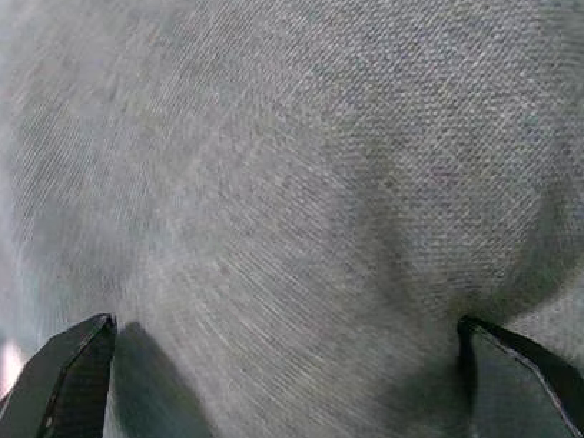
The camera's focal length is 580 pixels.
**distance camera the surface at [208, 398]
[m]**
The surface at [208, 398] lies at roughly 0.094 m from the camera.

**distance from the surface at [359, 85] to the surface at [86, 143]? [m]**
The direct distance between the surface at [359, 85] and the surface at [86, 143] works out to 0.050 m.

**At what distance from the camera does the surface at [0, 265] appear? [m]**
Judging by eye, the surface at [0, 265] is 0.118 m from the camera.

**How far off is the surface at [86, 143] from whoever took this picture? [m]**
In this image, the depth of the surface at [86, 143] is roughly 0.105 m.

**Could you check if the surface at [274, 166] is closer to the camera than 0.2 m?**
yes

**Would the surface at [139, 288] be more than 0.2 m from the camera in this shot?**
no

